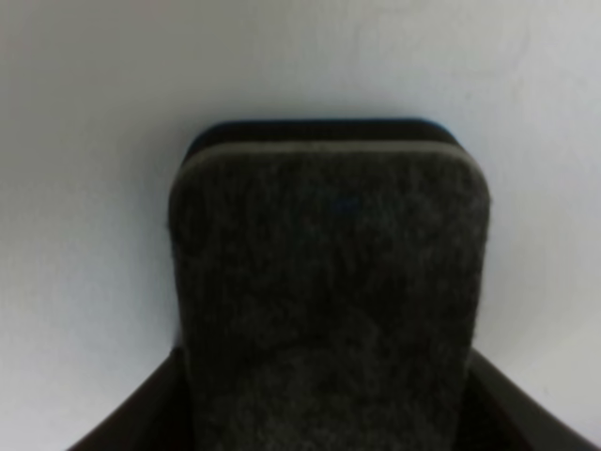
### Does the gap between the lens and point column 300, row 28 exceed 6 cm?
Yes

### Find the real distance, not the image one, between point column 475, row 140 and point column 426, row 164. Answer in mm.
From point column 475, row 140 to point column 426, row 164 it is 18 mm.

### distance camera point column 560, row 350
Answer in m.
The distance between the lens and point column 560, row 350 is 0.116 m.

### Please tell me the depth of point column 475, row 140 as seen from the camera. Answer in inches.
Looking through the camera, point column 475, row 140 is about 3.7 in away.

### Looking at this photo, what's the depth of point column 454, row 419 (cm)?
Point column 454, row 419 has a depth from the camera of 9.2 cm.

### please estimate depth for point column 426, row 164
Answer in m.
Seen from the camera, point column 426, row 164 lies at a depth of 0.081 m.

